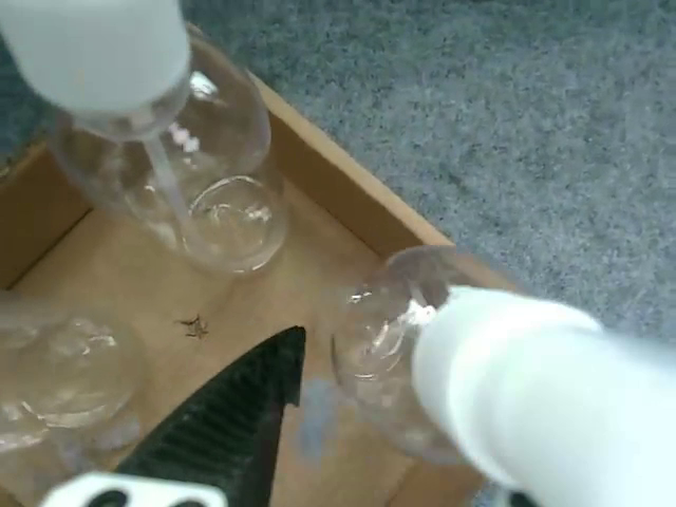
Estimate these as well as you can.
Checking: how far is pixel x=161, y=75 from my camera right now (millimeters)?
69
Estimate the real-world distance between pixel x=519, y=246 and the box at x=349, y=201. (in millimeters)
72
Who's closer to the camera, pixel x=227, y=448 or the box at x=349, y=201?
pixel x=227, y=448
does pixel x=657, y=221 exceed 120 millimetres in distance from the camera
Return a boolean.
true
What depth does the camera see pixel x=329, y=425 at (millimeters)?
167
